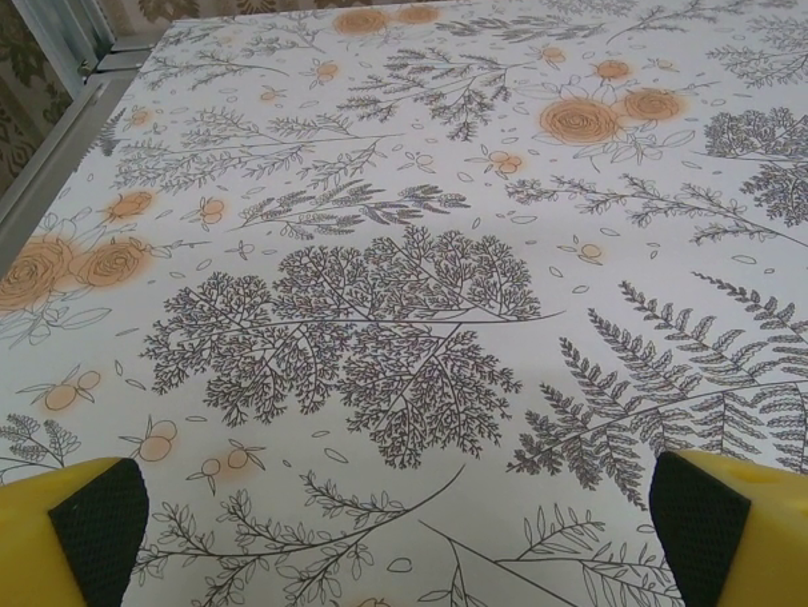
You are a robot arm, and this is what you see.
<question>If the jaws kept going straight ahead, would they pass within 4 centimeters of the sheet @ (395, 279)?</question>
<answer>yes</answer>
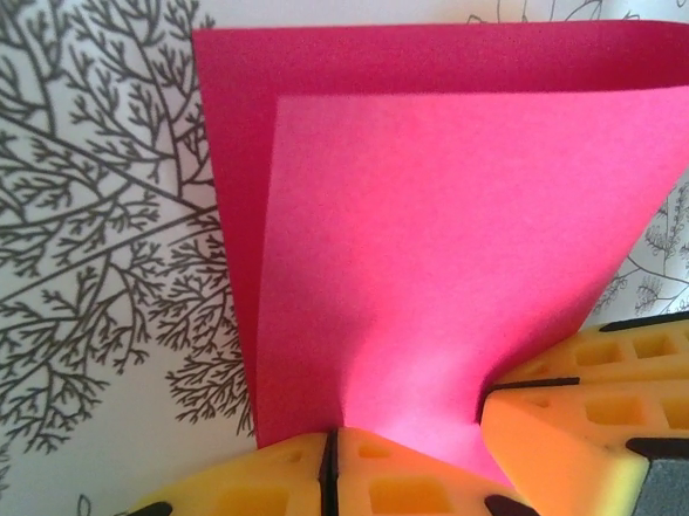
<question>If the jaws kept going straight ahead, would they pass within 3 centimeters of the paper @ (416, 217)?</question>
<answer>no</answer>
